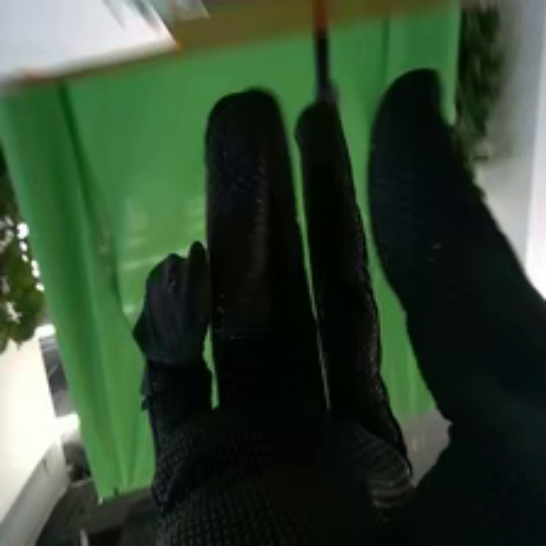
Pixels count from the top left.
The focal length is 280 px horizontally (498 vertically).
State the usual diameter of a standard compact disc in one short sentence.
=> A standard compact disc is 12 centimetres in diameter.
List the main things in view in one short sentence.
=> Black gripper fingers, a green sheet of material, and some leafy greenery at the sides are in view.
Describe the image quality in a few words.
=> Blurry, with a dark foreground.
distance camera the green cloth at x=135, y=159
Round it. Reply in plain English.
=> Estimated at 1.2 metres.
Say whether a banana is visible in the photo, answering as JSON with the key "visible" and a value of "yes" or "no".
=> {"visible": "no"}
